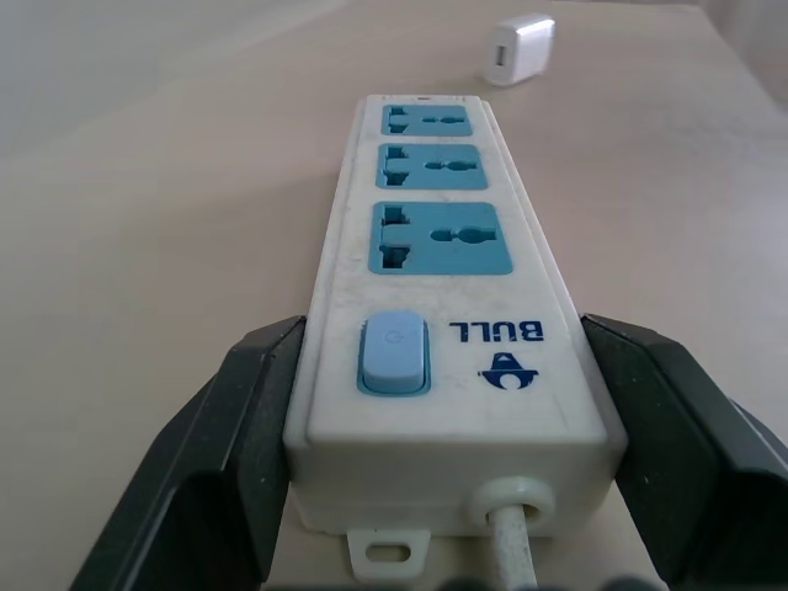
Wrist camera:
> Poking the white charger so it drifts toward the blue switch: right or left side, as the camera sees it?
right
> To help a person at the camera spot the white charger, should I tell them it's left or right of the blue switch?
right
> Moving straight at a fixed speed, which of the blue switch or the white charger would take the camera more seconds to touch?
the white charger
